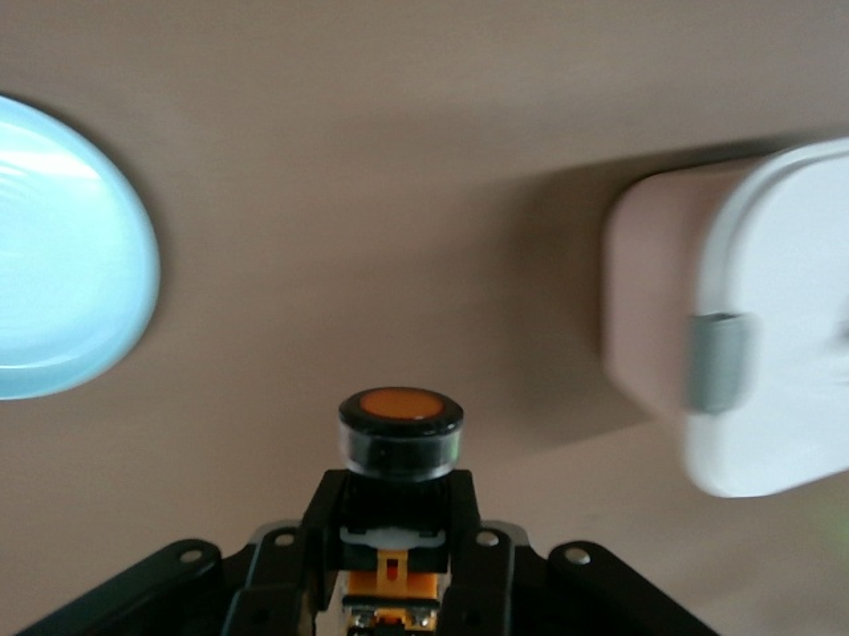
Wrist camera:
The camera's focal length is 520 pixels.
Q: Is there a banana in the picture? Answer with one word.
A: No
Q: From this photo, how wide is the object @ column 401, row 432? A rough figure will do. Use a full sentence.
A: The object @ column 401, row 432 is approximately 3 centimeters in width.
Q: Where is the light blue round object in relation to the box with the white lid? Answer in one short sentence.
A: The light blue round object is to the left of the box with the white lid.
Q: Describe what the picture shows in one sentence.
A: A black gripper holds a small round black and clear object with an orange top above a brownish surface, with part of a light blue round dish on the left and a pink box with a white lid on the right.
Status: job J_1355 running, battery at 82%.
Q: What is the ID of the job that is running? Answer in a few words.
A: J_1355
